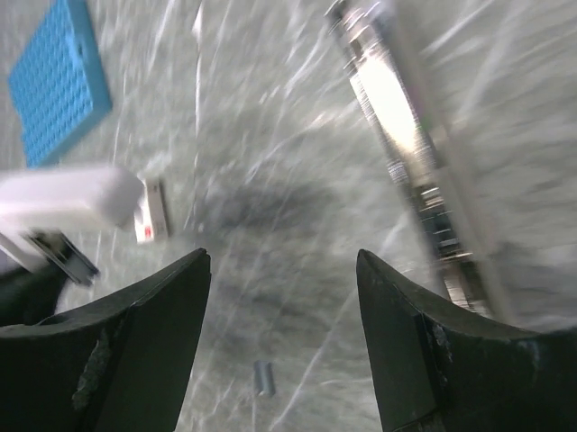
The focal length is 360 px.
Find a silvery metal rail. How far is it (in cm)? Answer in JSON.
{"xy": [429, 168], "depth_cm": 16.2}
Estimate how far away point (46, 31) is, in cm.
38.2
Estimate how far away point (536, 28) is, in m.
0.154
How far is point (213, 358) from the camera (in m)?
0.314
